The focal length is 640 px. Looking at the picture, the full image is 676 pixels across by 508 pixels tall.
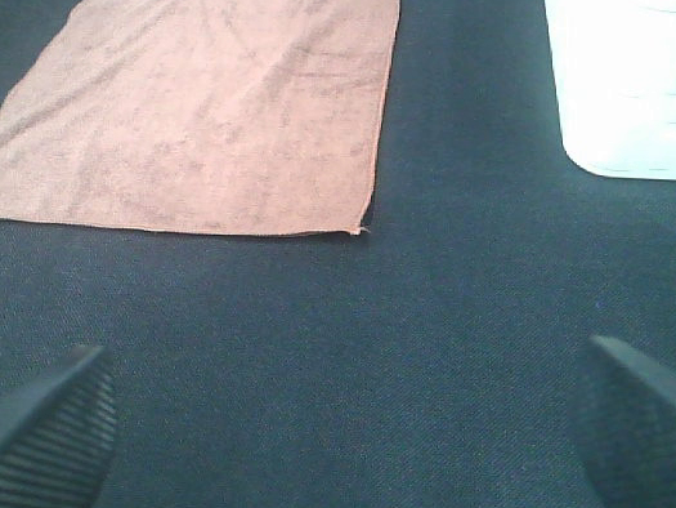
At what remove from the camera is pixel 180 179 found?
1.627 ft

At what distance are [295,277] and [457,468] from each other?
0.159 m

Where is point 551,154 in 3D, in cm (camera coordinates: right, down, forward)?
(16.1, -7.5, 48.3)

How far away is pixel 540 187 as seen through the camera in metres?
0.466

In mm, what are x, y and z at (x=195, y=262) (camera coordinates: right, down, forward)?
(-100, 6, 452)

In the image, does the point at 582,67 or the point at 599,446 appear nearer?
the point at 599,446

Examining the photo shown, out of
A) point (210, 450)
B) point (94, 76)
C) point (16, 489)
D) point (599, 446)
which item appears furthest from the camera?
point (94, 76)

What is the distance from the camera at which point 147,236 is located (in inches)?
18.46

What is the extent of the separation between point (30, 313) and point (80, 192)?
0.105m

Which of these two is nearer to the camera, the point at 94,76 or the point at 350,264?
the point at 350,264

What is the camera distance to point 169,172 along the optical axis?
501 millimetres

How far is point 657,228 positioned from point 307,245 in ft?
0.780

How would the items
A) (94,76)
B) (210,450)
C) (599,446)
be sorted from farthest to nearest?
1. (94,76)
2. (210,450)
3. (599,446)

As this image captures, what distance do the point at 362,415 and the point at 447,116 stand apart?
0.840 feet

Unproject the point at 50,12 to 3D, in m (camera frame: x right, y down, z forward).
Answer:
(-0.290, -0.244, 0.646)

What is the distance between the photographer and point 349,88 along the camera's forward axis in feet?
1.779

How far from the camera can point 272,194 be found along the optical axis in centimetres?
48.0

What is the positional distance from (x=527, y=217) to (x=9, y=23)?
53.8cm

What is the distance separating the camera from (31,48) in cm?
61.3

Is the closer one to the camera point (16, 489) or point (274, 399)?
point (16, 489)

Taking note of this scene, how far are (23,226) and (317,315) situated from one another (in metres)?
0.238

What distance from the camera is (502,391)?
0.381 meters

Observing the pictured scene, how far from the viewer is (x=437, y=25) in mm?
585
